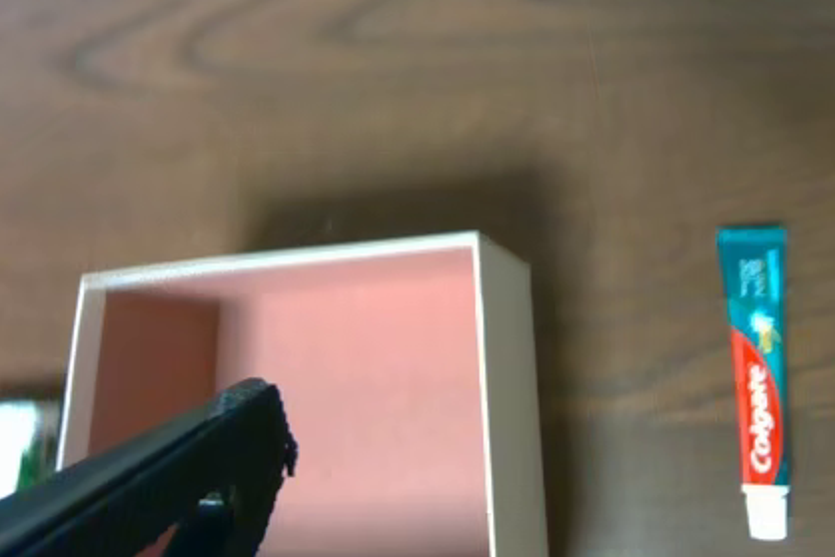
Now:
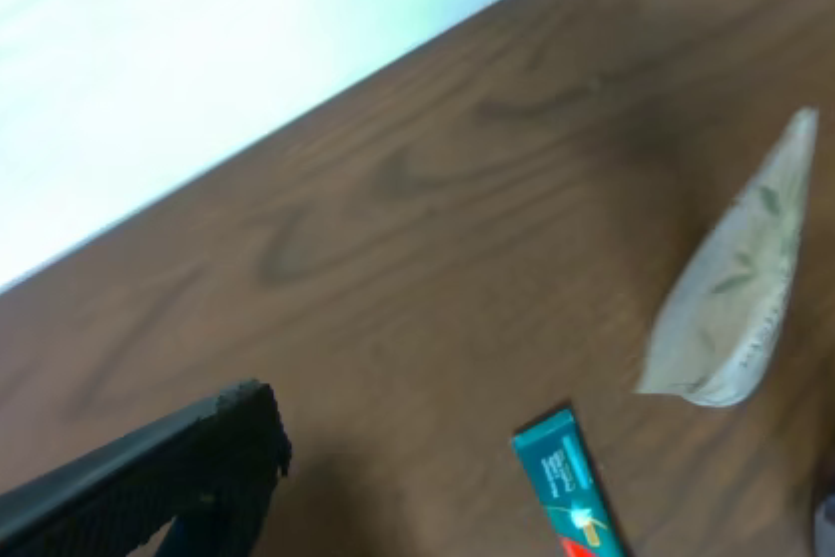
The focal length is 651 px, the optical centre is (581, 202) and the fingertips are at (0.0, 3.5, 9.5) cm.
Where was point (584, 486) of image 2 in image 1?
[774, 298]
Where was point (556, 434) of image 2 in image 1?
[764, 244]
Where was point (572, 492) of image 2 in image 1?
[760, 298]
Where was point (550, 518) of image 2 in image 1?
[729, 309]
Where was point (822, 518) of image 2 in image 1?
out of view
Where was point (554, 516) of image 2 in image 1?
[734, 309]
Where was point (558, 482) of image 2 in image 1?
[749, 284]
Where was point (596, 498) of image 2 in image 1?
[780, 313]
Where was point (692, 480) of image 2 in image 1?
out of view
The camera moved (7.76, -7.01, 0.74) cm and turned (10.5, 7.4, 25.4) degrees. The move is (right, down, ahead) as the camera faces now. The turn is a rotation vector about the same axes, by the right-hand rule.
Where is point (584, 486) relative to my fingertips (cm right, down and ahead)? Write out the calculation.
Same point in image 1: (774, 298)
Lens distortion: small
Without the rotation = (774, 298) rotated by (-10.5, -7.4, -25.4) degrees = (741, 340)
Disparity in x = 741 − 584 = 157 px
Pixels from centre = 741 − 581 = 160 px
Depth = (focal length × move right − pixels from centre × move ahead) / disparity = (651 × 7.76 − 160 × 0.74) / 157 = (5051.76 − 118.4) / 157 = 4933.36 / 157 = 31.4 cm
Right of the camera = (x − centre x) × depth / focal length = (584 − 581) × 31.4 / 651 = 0.1 cm
Down from the camera = (y − centre y) × depth / focal length = (486 − 202) × 31.4 / 651 = 13.7 cm
Offset = (right, down, depth) − fingertips = (0.1, 13.7, 31.4) − (0.0, 3.5, 9.5) = (0.1, 10.2, 21.9) cm
Between the fingers? no
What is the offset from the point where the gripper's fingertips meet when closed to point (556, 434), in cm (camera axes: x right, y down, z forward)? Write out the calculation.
Same point in image 1: (764, 244)
Lens distortion: small
Without the rotation = (764, 244) rotated by (-10.5, -7.4, -25.4) degrees = (707, 295)
Disparity in x = 707 − 556 = 151 px
Pixels from centre = 707 − 581 = 126 px
Depth = (focal length × move right − pixels from centre × move ahead) / disparity = (651 × 7.76 − 126 × 0.74) / 151 = (5051.76 − 93.24) / 151 = 4958.52 / 151 = 32.8 cm
Right of the camera = (x − centre x) × depth / focal length = (556 − 581) × 32.8 / 651 = -1.3 cm
Down from the camera = (y − centre y) × depth / focal length = (434 − 202) × 32.8 / 651 = 11.7 cm
Offset = (right, down, depth) − fingertips = (-1.3, 11.7, 32.8) − (0.0, 3.5, 9.5) = (-1.3, 8.2, 23.3) cm
Between the fingers? no
